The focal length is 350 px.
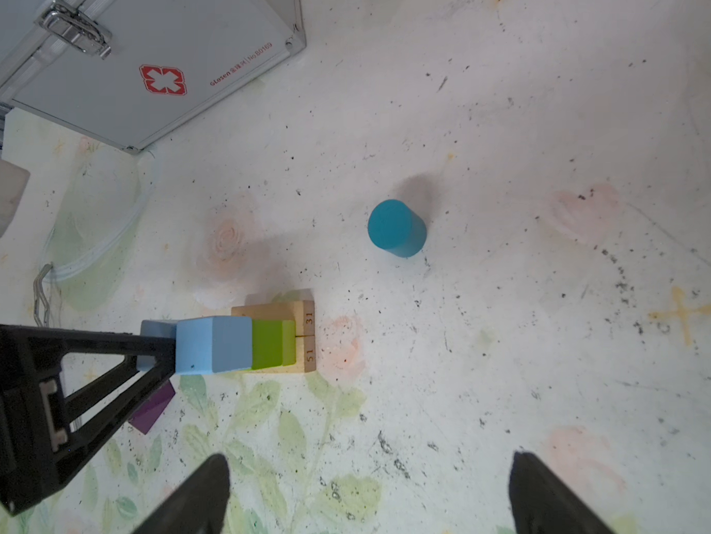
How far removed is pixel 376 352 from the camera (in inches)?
9.50

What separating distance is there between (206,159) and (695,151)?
37.4 centimetres

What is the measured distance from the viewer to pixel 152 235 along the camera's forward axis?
15.20 inches

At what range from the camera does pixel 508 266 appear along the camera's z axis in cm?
20.6

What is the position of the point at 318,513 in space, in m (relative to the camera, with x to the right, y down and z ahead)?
(-0.026, 0.165, 0.247)

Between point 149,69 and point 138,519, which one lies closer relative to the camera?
point 149,69

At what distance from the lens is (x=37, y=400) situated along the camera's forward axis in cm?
14.3

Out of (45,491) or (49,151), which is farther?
(49,151)

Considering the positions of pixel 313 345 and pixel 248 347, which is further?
pixel 313 345

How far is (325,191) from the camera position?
0.28 m

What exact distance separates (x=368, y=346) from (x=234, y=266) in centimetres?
14.9

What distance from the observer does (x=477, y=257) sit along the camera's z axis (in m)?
0.22

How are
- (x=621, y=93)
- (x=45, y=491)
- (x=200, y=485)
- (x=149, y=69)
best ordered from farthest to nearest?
1. (x=149, y=69)
2. (x=621, y=93)
3. (x=45, y=491)
4. (x=200, y=485)

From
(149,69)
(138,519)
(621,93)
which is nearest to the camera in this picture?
(621,93)

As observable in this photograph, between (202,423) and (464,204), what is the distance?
28.2 cm

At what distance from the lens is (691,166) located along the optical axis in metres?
0.17

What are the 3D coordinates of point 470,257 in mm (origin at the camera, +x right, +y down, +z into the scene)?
(74, -5, 218)

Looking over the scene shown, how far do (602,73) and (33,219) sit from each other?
0.70 m

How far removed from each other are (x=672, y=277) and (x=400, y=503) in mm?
197

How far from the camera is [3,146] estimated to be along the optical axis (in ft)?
2.05

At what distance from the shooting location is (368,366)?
242 millimetres

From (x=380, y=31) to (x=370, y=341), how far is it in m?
0.22

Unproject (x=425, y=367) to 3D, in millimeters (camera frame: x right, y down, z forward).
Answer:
(46, 62, 223)
